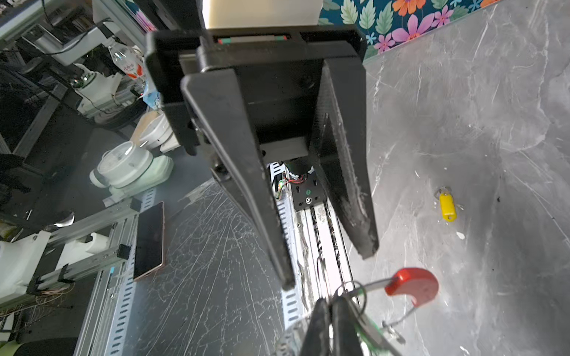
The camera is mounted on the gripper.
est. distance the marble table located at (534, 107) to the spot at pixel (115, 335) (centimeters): 91.8
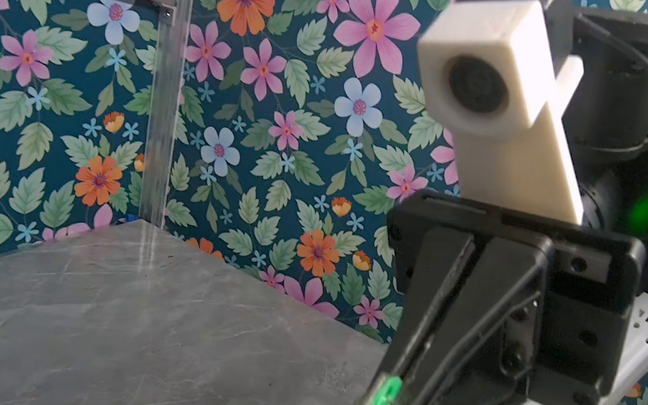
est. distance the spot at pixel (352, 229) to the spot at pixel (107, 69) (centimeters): 47.0
